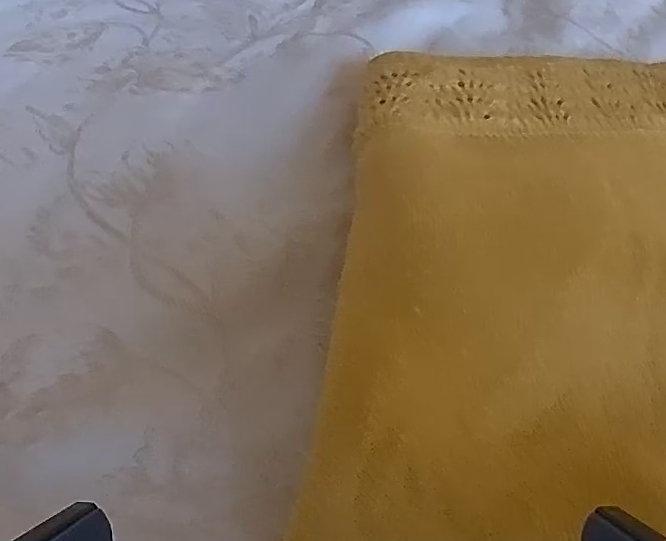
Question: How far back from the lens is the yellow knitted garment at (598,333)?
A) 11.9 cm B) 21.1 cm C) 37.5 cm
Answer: B) 21.1 cm

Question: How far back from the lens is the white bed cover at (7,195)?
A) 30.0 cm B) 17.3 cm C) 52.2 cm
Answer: A) 30.0 cm

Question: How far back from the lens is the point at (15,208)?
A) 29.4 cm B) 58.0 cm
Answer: A) 29.4 cm

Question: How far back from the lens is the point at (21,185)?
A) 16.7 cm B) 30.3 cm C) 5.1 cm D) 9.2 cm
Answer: B) 30.3 cm

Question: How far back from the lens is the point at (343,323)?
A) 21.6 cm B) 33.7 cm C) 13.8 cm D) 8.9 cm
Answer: A) 21.6 cm

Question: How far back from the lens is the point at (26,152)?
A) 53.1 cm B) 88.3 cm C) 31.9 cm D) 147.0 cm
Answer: C) 31.9 cm

